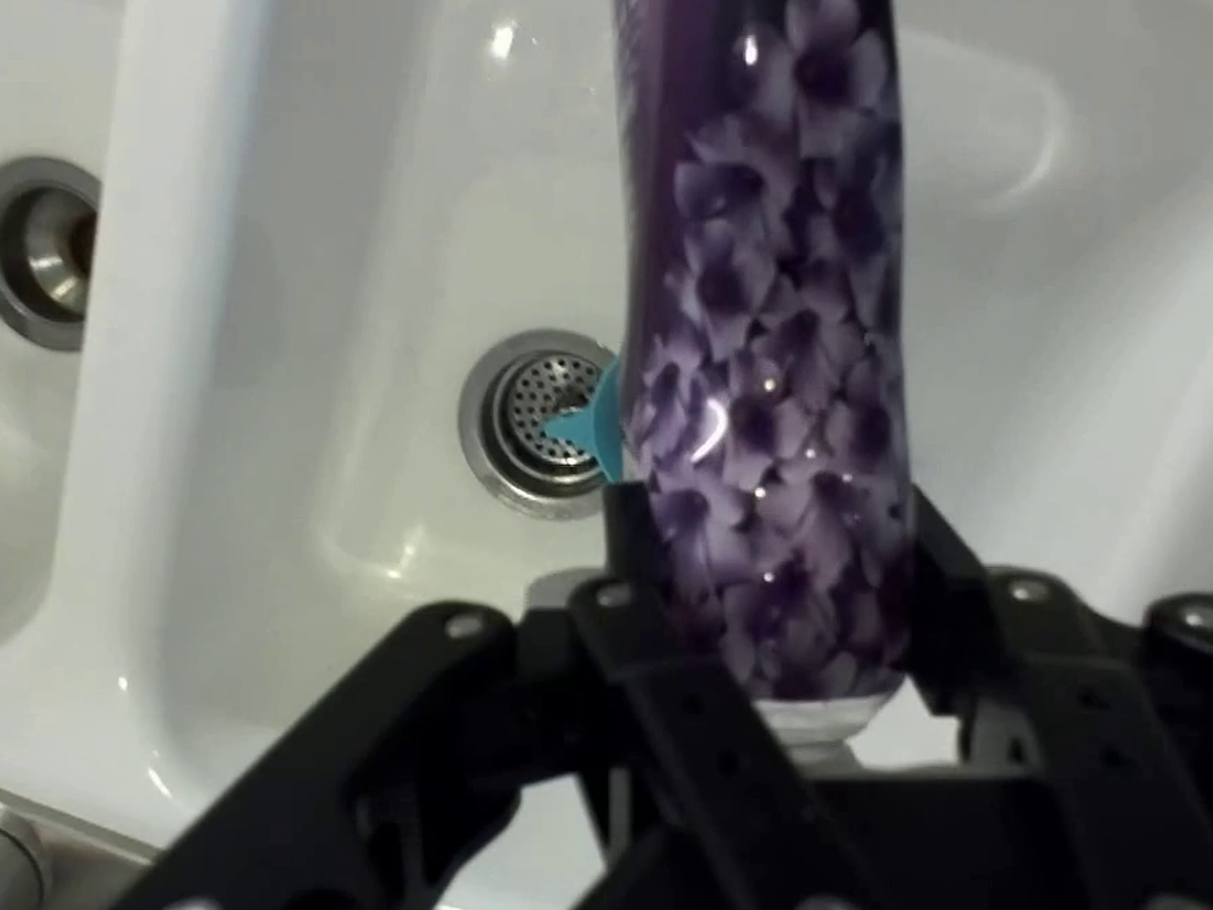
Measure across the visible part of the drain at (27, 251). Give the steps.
True size ≈ 10.5 cm
Endpoints: (18, 335), (39, 157)
Size in the image = √((39 - 18)² + (335 - 157)²) = 179 px
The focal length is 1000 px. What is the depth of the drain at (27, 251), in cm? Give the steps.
Distance from the camera = focal length · true size / size in the image = 1000 · 10.5 / 179 = 58.7 cm
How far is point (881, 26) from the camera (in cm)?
14.1
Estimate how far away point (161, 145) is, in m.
0.389
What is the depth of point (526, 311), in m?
0.543
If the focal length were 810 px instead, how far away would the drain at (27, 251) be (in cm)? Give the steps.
Distance from the camera = focal length · true size / size in the image = 810 · 10.5 / 179 = 47.5 cm
